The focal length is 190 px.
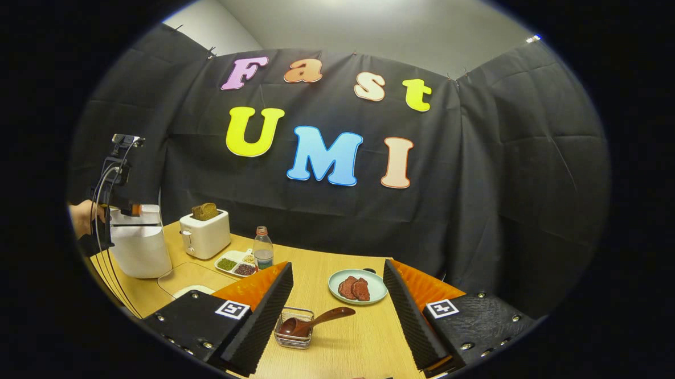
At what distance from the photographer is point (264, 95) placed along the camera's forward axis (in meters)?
0.85

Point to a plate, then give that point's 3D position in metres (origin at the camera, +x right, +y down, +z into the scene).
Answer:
[358, 287], at (0.064, 0.341, 0.487)

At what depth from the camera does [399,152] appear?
87.4 centimetres

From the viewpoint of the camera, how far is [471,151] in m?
0.77

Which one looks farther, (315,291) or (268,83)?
(268,83)

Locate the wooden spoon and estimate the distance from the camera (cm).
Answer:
(314, 322), 23.5 cm

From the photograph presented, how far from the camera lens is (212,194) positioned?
0.87 metres

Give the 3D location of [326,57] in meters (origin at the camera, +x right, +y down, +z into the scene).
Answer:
(-0.070, -0.941, 0.856)

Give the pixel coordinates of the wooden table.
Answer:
[348, 348]

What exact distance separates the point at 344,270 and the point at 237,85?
1.23 m

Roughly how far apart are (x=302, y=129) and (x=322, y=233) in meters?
0.60

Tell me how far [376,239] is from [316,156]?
55.7 centimetres

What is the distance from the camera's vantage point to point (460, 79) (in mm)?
835

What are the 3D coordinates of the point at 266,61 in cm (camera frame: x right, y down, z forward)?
(-45.2, -91.2, 81.1)

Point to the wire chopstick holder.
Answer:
(295, 334)

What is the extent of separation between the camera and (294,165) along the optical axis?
88.1 centimetres

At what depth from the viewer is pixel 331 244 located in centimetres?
89.0

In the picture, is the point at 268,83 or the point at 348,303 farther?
the point at 268,83

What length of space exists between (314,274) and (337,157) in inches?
23.60

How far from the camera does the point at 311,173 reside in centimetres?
88.2

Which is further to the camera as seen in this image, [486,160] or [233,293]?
[486,160]
